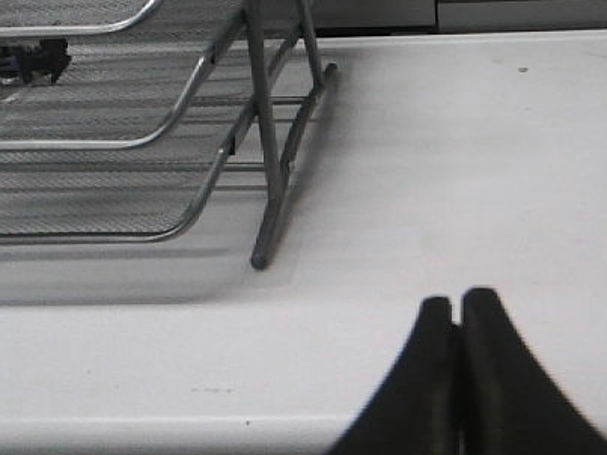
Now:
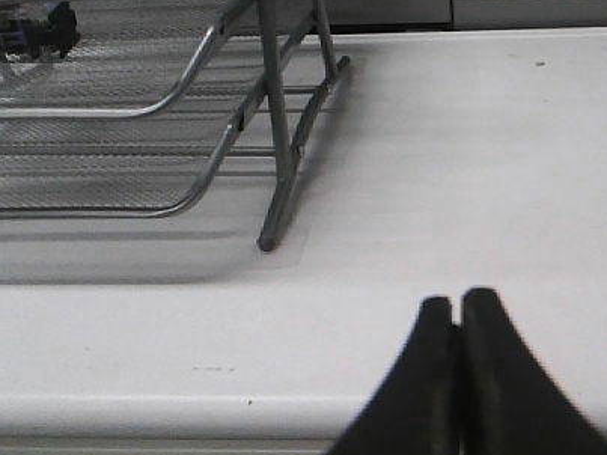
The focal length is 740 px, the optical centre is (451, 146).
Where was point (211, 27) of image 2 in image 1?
[202, 57]
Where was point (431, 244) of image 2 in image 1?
[419, 260]
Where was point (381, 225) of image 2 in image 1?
[370, 240]
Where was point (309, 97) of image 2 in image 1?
[297, 108]
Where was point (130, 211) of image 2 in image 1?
[126, 236]
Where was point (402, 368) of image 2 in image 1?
on the gripper
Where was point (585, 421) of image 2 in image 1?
on the gripper
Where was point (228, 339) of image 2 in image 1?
[224, 360]
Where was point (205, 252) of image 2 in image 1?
[199, 270]
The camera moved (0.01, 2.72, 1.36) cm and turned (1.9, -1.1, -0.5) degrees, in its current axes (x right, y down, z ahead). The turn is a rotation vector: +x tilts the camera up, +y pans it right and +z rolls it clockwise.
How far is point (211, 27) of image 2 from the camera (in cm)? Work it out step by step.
In image 1: (202, 57)
Lens distortion: small
Corrected for the turn = (202, 57) rotated by (-1.9, 1.1, 0.5) degrees = (219, 80)
Shift in y = 80 - 27 = 53 px
Pixels from centre = 80 - 146 = -66 px
Depth = (focal length * move down - pixels from centre * move ahead) / shift = (740 * 2.72 - (-66) * 1.36) / 53 = (2012.8 - (-89.76)) / 53 = 2102.56 / 53 = 39.7 cm
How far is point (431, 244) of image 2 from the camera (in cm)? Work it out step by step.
In image 1: (419, 260)
Lens distortion: small
Corrected for the turn = (419, 260) rotated by (-1.9, 1.1, 0.5) degrees = (432, 285)
Shift in y = 285 - 244 = 41 px
Pixels from centre = 285 - 146 = 139 px
Depth = (focal length * move down - pixels from centre * move ahead) / shift = (740 * 2.72 - 139 * 1.36) / 41 = (2012.8 - 189.04) / 41 = 1823.76 / 41 = 44.5 cm
